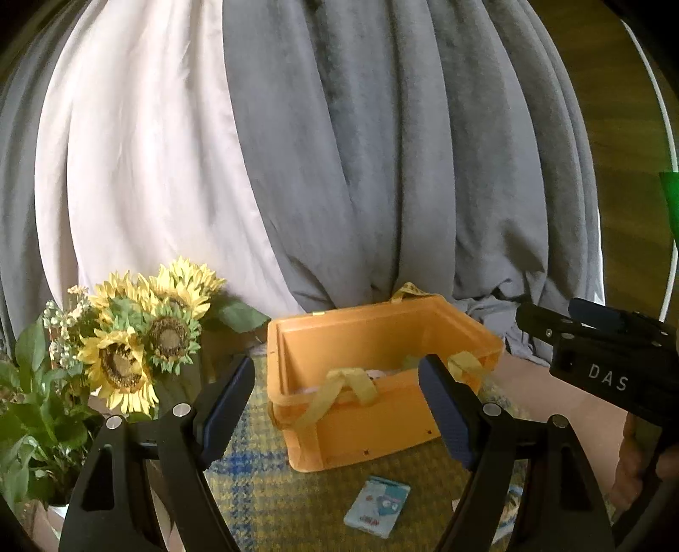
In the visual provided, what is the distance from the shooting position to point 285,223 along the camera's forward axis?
1.315 ft

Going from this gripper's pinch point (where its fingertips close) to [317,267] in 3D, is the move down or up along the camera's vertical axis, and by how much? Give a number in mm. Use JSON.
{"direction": "up", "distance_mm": 69}

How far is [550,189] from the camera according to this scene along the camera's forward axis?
13.08 inches

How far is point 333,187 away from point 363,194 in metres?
0.052

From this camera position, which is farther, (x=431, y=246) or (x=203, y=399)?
(x=431, y=246)

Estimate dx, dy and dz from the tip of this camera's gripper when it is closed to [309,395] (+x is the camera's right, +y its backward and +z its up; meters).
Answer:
(-0.025, -0.101, -0.066)

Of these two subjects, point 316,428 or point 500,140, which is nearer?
point 316,428

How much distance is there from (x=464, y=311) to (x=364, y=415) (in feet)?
1.236

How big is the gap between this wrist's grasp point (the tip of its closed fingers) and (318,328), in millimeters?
272

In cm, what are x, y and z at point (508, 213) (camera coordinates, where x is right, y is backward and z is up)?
(30.5, -37.6, 13.4)

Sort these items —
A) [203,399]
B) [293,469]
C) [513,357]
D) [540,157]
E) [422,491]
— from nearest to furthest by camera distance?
[203,399] < [422,491] < [293,469] < [540,157] < [513,357]

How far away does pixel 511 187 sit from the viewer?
0.354 m

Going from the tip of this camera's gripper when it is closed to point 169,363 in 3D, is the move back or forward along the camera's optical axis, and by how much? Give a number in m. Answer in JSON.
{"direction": "forward", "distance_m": 0.069}

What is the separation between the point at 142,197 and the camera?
1.038ft

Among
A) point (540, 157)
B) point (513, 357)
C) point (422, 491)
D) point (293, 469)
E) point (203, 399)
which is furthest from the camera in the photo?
point (513, 357)

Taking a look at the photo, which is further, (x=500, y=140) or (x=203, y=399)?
(x=500, y=140)

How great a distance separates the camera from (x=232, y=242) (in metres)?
0.392

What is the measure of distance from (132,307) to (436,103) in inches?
19.32

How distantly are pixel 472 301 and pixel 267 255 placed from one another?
45.1 cm

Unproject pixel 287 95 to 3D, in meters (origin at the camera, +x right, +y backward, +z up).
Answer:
(-0.070, -0.296, 0.278)

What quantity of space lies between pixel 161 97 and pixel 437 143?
1.467 ft

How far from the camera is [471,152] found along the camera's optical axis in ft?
1.253

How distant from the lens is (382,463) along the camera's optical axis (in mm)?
281

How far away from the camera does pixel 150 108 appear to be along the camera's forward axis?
0.860ft

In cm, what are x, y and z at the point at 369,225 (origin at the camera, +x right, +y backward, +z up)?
(5.2, -40.2, 10.0)

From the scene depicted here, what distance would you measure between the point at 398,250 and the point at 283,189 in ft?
0.716

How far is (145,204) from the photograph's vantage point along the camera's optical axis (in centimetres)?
32.4
